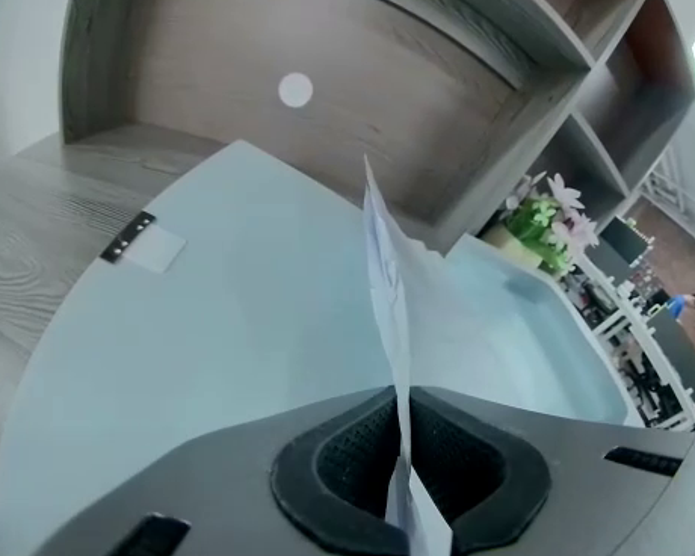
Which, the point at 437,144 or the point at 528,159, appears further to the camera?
the point at 437,144

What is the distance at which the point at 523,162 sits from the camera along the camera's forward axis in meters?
0.215

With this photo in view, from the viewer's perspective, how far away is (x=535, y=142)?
0.647ft

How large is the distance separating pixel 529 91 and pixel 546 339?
0.388m

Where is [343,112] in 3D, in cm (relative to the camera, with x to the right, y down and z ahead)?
(-1.5, -24.5, 29.9)

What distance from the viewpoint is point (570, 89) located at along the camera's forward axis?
14.0 cm

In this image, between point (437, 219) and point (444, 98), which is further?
point (437, 219)

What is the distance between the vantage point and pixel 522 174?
224 mm

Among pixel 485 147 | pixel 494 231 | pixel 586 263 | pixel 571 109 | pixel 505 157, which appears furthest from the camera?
pixel 586 263

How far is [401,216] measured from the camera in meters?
0.372

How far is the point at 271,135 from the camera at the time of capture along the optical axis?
1.064ft

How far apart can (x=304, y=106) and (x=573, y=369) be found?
554 mm

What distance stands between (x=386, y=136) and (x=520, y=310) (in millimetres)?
360

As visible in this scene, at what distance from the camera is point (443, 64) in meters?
0.233

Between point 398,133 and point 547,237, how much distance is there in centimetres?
28.5

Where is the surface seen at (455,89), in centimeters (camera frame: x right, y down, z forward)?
(14.7, -28.6, 25.7)

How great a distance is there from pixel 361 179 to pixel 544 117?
288 mm

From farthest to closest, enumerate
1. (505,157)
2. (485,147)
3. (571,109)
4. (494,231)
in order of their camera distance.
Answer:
(494,231), (485,147), (505,157), (571,109)

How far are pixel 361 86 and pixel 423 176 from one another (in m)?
0.174

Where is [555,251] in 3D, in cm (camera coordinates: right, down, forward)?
(30.3, -4.0, 24.9)

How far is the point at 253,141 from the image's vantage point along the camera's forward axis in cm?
33.0

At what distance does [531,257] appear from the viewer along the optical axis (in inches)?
11.26

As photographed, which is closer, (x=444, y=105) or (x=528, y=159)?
(x=528, y=159)
